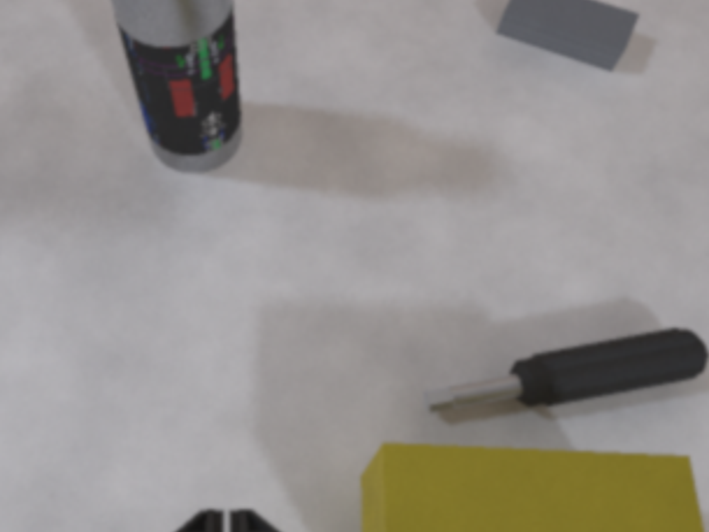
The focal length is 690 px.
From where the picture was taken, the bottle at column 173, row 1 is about 9.7 inches away.
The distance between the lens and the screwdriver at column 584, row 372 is 11.5 inches.
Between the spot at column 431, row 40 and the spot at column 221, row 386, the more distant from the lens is the spot at column 431, row 40.
